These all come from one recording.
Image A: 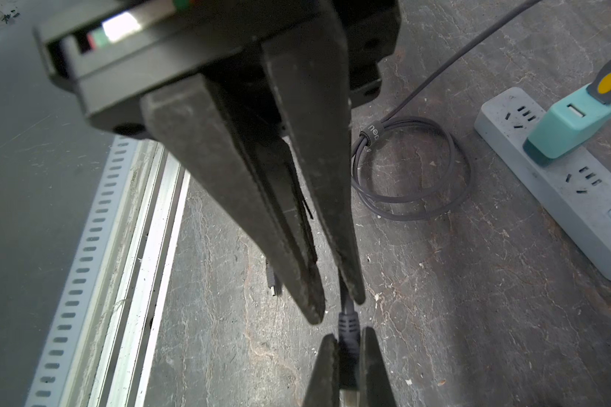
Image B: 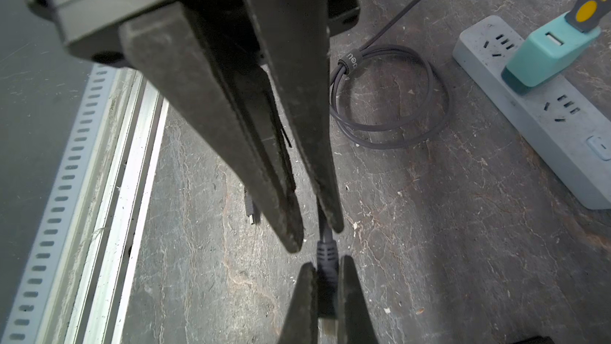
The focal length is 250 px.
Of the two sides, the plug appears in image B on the right.
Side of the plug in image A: right.
